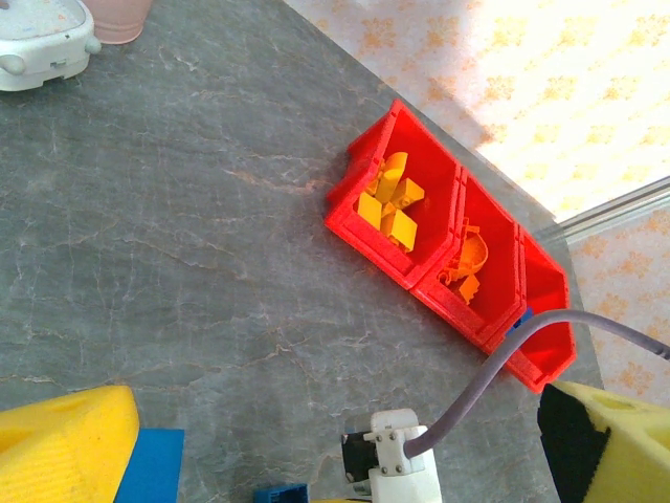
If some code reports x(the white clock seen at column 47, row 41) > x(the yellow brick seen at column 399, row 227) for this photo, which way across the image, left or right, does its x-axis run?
Left.
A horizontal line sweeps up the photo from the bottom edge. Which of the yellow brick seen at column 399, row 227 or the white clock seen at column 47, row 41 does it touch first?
The yellow brick.
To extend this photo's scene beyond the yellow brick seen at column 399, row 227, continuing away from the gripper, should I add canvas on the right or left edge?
Right.
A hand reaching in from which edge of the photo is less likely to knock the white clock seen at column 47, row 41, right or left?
Right.
